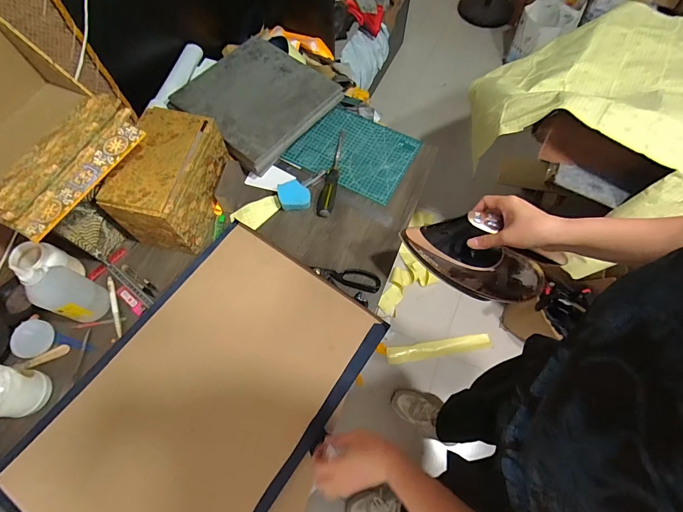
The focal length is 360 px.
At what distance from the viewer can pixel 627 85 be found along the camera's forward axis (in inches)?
38.60

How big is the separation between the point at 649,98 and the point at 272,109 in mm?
965

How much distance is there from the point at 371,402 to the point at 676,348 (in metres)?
1.219

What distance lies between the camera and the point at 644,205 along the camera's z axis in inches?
30.64

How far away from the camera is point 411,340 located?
144.4 centimetres

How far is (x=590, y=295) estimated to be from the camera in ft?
3.749

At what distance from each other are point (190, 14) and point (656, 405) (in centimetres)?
140.0

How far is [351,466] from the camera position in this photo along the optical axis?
52.9 cm

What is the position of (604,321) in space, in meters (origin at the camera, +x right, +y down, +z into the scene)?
(0.222, 0.056, 0.302)

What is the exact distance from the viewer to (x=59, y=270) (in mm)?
626

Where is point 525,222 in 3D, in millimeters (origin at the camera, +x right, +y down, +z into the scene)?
(255, -46, 494)

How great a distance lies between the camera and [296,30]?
3.985ft

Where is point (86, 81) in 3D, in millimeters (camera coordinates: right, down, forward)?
(-515, -352, 722)

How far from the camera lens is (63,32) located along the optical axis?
2.130 ft

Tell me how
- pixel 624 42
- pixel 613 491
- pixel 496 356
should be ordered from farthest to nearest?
pixel 496 356 → pixel 624 42 → pixel 613 491

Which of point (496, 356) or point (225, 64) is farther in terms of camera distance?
point (496, 356)

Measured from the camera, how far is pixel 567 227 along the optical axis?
47.1 centimetres

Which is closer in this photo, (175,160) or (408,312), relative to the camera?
(175,160)

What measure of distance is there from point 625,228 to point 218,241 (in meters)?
0.679

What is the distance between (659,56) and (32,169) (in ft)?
4.970

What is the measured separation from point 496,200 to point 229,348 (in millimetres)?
517

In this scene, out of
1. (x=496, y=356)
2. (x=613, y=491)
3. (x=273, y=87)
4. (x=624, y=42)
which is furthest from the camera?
(x=496, y=356)

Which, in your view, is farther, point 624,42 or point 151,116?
point 624,42
